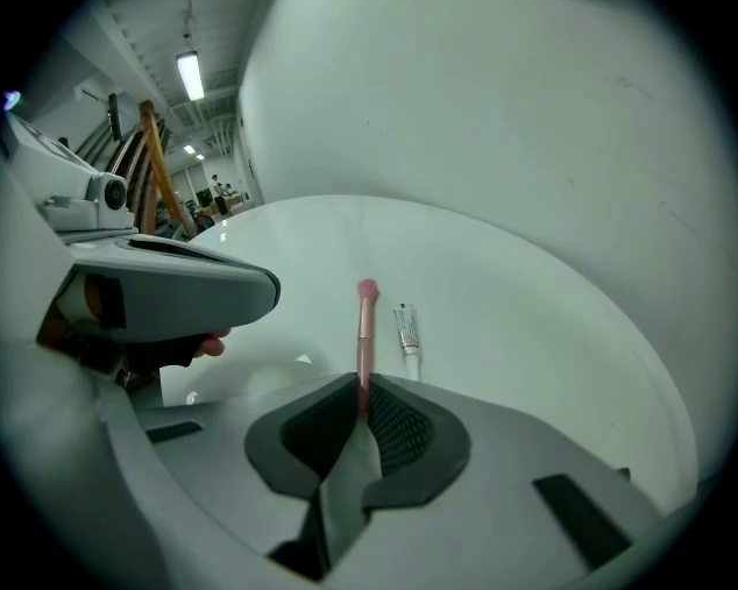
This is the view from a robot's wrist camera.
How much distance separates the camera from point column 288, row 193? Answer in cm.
123

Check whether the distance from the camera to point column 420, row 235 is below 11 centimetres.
no

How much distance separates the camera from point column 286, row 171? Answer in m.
1.03

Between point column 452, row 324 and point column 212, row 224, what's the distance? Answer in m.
4.43

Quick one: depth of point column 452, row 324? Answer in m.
0.16

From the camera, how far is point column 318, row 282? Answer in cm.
22

